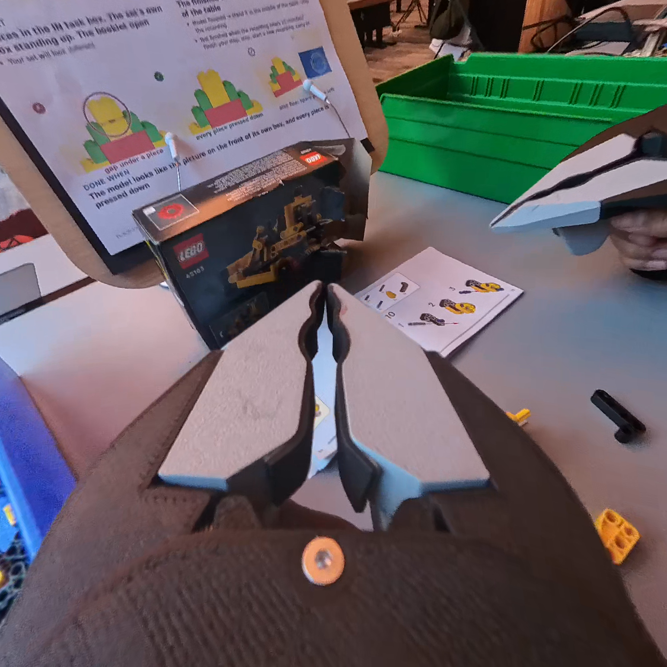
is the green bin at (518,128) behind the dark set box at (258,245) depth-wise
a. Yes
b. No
a
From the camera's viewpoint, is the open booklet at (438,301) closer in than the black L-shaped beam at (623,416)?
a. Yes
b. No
b
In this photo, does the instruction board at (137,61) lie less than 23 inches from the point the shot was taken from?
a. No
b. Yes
b
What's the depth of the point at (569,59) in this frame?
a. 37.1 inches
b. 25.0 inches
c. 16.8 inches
c
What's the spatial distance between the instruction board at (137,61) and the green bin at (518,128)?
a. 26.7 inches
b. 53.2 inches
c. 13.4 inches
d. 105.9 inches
c
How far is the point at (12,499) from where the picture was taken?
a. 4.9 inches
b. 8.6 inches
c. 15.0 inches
a
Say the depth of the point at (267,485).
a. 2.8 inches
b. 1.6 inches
a
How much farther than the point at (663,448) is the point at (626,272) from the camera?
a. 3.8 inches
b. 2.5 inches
a
